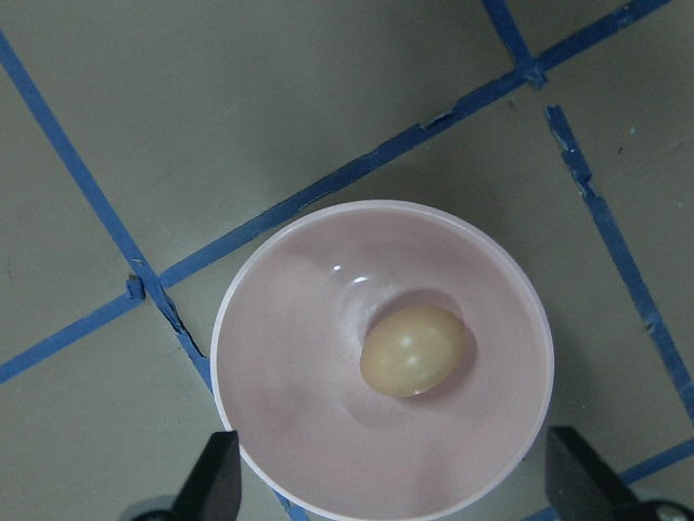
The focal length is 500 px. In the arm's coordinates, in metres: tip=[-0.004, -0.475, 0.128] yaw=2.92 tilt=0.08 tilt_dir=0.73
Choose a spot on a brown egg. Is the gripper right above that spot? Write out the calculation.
Brown egg: at (413, 350)
Spot straight below the gripper: (383, 345)
Gap right in the picture ≈ 0.015 m
Gap up in the picture ≈ -0.002 m
Picture right, in the arm's axes = (cos(yaw), sin(yaw)) = (cos(2.92), sin(2.92)) = (-0.976, 0.220)
Picture up, in the arm's axes = (-sin(yaw), cos(yaw)) = (-0.220, -0.976)
Move = gap right × picture right + gap up × picture up = 0.015 × (-0.976, 0.220) + (-0.002) × (-0.220, -0.976) = (-0.014, 0.005) m
Target = tip + move = (-0.004, -0.475) + (-0.014, 0.005) = (-0.018, -0.470) m
Length of the move = √((-0.014)² + 0.005²) = 0.015 m
Lined up (within 0.02 m)? 0.015 < 0.02, so yes
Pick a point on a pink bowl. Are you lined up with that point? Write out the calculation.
Pink bowl: at (352, 453)
Spot straight below the gripper: (383, 345)
Gap right in the picture ≈ -0.016 m
Gap up in the picture ≈ -0.058 m
Picture right, in the arm's axes = (cos(yaw), sin(yaw)) = (cos(2.92), sin(2.92)) = (-0.976, 0.220)
Picture up, in the arm's axes = (-sin(yaw), cos(yaw)) = (-0.220, -0.976)
Move = gap right × picture right + gap up × picture up = -0.016 × (-0.976, 0.220) + (-0.058) × (-0.220, -0.976) = (0.028, 0.053) m
Target = tip + move = (-0.004, -0.475) + (0.028, 0.053) = (0.024, -0.422) m
Length of the move = √(0.028² + 0.053²) = 0.060 m
Lined up (within 0.02 m)? 0.060 ≥ 0.02, so no
